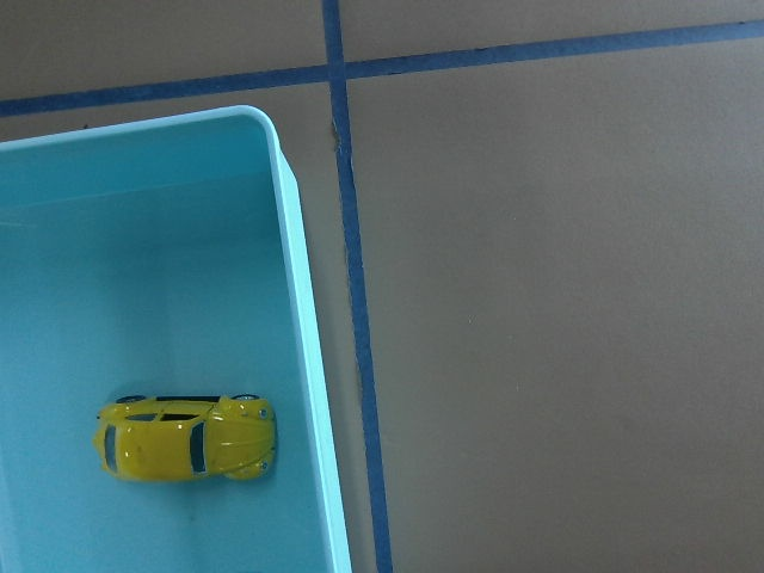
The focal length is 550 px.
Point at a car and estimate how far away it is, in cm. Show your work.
Location: (160, 438)
Edges: (93, 438), (275, 436)
Size in the image = sqrt((275 - 93)^2 + (438 - 436)^2) = 182 px
Physical size: about 10.6 cm
Distance from the camera = focal length * physical size / size in the image = 550 * 10.6 / 182 = 32.0 cm
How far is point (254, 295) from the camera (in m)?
0.346
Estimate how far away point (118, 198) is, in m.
0.343
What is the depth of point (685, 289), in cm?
34.2
